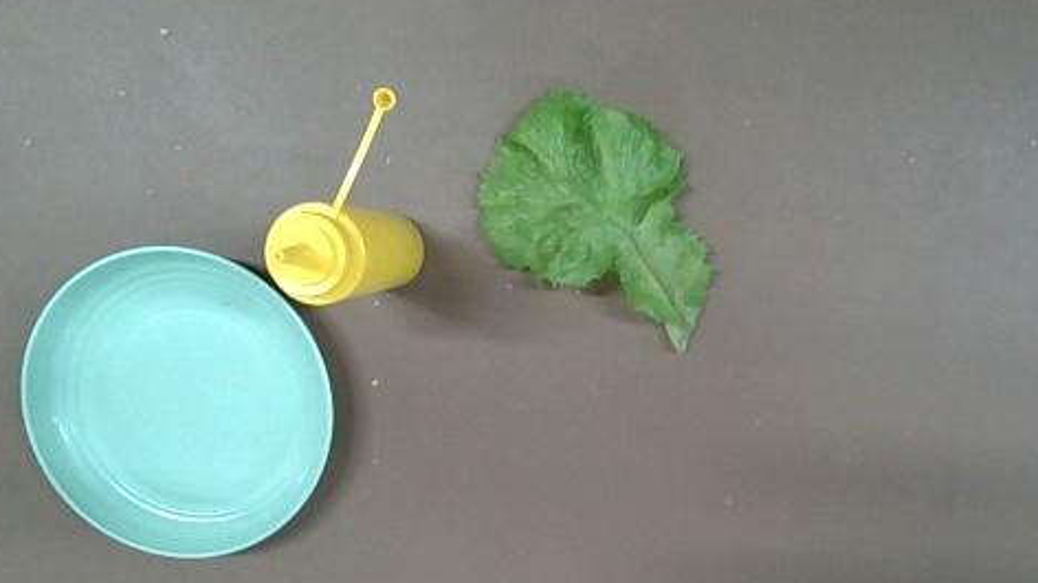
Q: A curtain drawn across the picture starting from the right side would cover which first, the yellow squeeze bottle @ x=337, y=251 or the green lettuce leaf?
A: The green lettuce leaf.
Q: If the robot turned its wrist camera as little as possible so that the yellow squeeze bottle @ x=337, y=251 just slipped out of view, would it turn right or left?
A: Right.
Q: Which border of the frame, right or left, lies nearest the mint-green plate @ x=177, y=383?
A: Left.
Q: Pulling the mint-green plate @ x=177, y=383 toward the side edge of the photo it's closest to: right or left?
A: Left.
